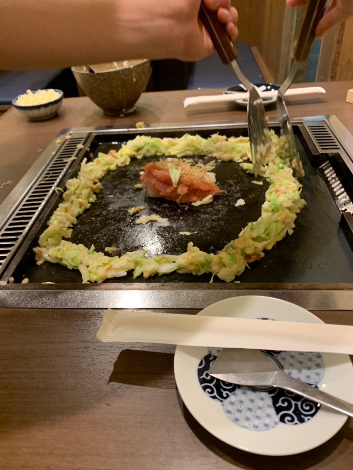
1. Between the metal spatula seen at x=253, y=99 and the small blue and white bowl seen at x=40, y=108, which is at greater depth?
The small blue and white bowl
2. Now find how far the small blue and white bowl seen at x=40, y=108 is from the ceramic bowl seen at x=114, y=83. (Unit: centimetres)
13.3 centimetres
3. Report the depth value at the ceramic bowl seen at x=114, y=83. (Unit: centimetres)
74.0 centimetres
